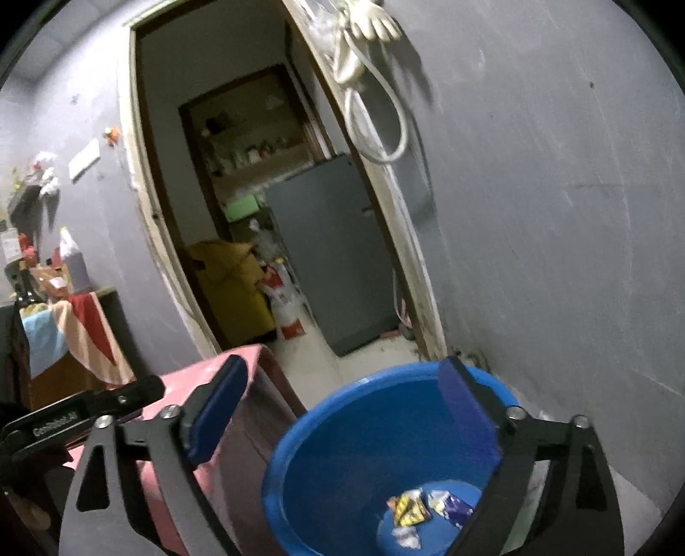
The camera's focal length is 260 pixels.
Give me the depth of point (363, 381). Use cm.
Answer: approx. 33.3 cm
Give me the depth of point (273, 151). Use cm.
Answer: approx. 179.1 cm
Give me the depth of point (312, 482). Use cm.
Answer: approx. 25.8 cm
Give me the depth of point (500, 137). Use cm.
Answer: approx. 36.9 cm
